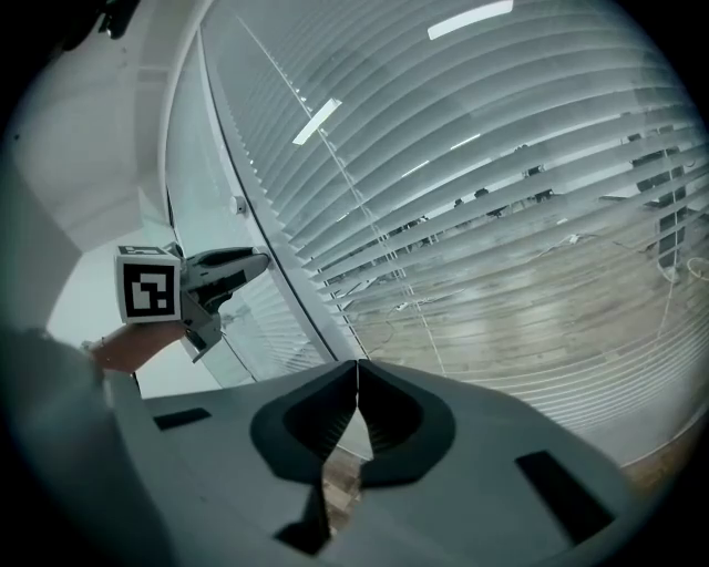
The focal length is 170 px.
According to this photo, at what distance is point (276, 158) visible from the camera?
21.4 cm

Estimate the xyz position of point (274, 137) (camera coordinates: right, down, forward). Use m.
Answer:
(-0.127, -0.225, 0.198)

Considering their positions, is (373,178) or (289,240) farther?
(289,240)

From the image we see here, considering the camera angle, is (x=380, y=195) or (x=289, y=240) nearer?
(x=380, y=195)

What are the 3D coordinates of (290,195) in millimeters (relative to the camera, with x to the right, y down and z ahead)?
(-99, -131, 228)

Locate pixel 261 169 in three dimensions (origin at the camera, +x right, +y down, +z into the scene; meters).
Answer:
(-0.163, -0.194, 0.237)

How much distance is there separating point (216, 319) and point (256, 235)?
172 millimetres

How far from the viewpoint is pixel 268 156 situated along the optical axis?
0.718 ft

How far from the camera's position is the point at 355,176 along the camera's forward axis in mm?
170

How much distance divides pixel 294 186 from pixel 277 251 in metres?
0.12

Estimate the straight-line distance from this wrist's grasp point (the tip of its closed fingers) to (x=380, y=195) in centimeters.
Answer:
15.9

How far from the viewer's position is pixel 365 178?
0.17m

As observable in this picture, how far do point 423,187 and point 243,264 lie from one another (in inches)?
9.07

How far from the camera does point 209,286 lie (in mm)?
158

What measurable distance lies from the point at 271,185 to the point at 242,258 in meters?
0.14

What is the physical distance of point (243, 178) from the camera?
25.6 cm

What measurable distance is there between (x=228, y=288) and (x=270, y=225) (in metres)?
0.14

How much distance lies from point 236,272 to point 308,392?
0.19 meters

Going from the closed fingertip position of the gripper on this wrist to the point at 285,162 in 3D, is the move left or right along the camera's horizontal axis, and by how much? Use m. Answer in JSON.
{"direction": "left", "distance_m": 0.099}

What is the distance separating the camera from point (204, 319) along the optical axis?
0.15 metres

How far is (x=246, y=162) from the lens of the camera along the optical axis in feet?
0.81

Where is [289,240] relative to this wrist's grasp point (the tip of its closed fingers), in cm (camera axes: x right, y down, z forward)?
(-10.4, -12.1, 16.0)

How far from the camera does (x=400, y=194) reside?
0.15 m

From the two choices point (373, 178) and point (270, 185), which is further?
point (270, 185)
